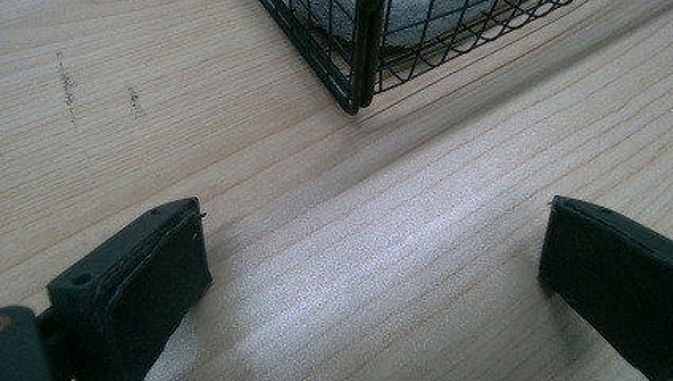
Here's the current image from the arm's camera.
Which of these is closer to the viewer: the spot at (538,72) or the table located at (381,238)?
table located at (381,238)
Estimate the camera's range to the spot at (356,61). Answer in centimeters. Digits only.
9.1
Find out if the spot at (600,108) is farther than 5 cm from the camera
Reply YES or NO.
YES.
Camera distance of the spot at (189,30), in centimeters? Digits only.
14.0
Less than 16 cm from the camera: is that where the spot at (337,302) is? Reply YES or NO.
YES.
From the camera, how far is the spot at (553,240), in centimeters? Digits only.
8.1
